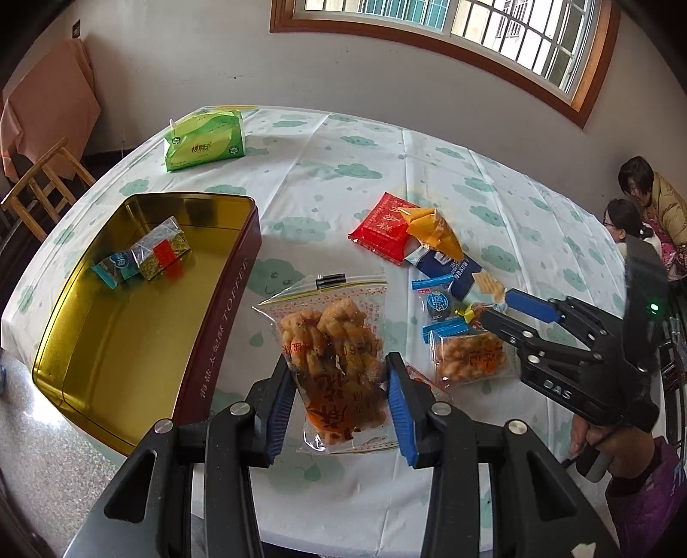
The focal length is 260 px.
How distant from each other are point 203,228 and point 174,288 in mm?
83

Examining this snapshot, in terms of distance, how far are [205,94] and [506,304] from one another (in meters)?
1.630

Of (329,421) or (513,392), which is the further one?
(513,392)

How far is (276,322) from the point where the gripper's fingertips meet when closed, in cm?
4.2

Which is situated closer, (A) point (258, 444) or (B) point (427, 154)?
(A) point (258, 444)

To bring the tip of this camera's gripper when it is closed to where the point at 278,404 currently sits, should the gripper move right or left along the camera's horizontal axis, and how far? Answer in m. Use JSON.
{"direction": "left", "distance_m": 0.022}

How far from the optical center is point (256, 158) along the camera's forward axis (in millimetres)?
362

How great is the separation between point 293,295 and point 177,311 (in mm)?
165

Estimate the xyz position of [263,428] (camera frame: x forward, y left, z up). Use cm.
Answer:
(7.1, 2.4, -4.2)

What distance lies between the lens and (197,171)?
33.2 cm

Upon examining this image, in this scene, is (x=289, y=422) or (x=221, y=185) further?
(x=221, y=185)

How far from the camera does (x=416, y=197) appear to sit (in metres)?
0.349

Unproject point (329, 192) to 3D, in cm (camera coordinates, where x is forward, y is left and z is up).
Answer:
(32.8, 1.6, 13.0)

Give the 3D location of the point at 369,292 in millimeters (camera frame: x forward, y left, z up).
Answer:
(108, -11, 0)

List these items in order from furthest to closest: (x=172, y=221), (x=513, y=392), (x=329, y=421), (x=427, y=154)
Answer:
(x=427, y=154)
(x=172, y=221)
(x=513, y=392)
(x=329, y=421)

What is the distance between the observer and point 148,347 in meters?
0.186

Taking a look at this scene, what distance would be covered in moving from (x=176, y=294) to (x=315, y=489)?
0.681 feet

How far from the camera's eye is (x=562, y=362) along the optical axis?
0.125 m

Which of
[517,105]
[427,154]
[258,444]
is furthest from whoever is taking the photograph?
[517,105]

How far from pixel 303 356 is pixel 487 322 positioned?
0.159 metres

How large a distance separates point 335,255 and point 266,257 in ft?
0.227

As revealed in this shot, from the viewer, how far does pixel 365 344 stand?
0.343ft

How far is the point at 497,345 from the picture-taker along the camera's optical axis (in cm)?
20.5

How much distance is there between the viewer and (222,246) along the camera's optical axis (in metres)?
0.256

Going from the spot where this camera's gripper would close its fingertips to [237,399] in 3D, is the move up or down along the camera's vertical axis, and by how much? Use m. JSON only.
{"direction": "down", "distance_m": 0.047}

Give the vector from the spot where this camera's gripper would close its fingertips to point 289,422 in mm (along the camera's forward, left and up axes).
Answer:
(44, 38, -61)

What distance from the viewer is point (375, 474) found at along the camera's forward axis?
0.158 meters
